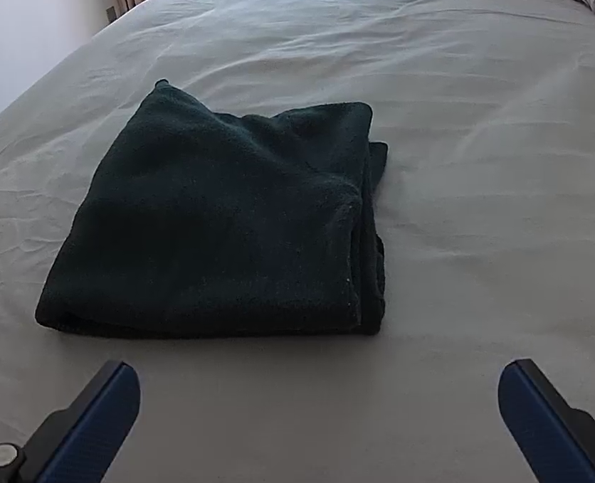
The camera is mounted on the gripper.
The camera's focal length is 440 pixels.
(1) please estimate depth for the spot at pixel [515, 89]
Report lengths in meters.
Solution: Approximately 0.491 m.
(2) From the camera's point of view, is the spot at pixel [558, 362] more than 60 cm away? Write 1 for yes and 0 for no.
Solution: 0
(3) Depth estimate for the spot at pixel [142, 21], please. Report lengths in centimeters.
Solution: Approximately 89.8 cm.
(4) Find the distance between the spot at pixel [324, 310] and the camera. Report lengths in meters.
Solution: Approximately 0.244 m.
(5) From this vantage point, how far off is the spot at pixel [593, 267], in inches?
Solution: Approximately 10.9 in.
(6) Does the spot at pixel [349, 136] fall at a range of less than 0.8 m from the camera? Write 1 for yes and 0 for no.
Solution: 1
